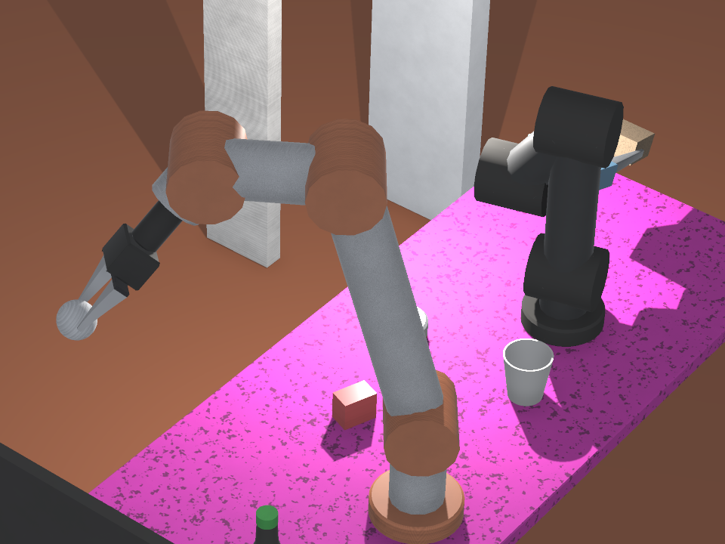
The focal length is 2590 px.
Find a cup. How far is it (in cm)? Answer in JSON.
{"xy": [526, 370], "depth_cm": 395.9}
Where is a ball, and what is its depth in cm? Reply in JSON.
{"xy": [73, 319], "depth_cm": 356.1}
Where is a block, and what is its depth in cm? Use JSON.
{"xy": [354, 405], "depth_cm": 394.3}
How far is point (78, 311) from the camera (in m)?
3.56
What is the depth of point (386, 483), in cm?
382.2
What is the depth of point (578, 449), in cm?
394.1
